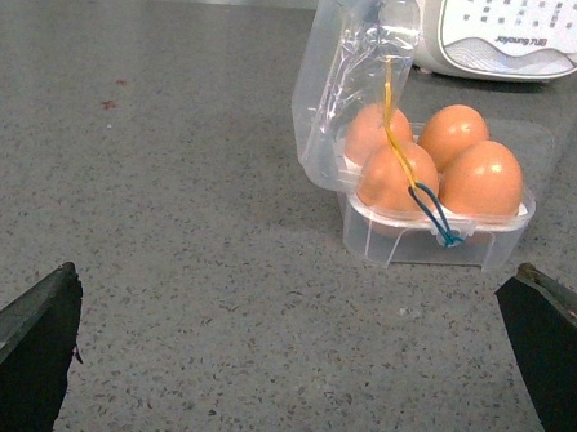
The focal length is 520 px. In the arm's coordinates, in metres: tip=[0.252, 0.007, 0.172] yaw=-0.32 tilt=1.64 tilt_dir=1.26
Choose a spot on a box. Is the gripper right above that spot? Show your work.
Box: at (402, 237)
Where the gripper would land: below the image
Gap right in the image ≈ 0.073 m
Gap up in the image ≈ 0.138 m
Image right, in the arm's axes = (cos(yaw), sin(yaw)) = (cos(-0.32), sin(-0.32)) = (0.949, -0.315)
Image up, in the arm's axes = (-sin(yaw), cos(yaw)) = (0.315, 0.949)
Move = gap right * image right + gap up * image up = 0.073 * (0.949, -0.315) + 0.138 * (0.315, 0.949) = (0.113, 0.108) m
New position = tip + move = (0.252, 0.007) + (0.113, 0.108) = (0.365, 0.115) m
Length of the move = sqrt(0.113^2 + 0.108^2) = 0.156 m
Lined up (within 0.02 m)? 0.156 >= 0.02, so no
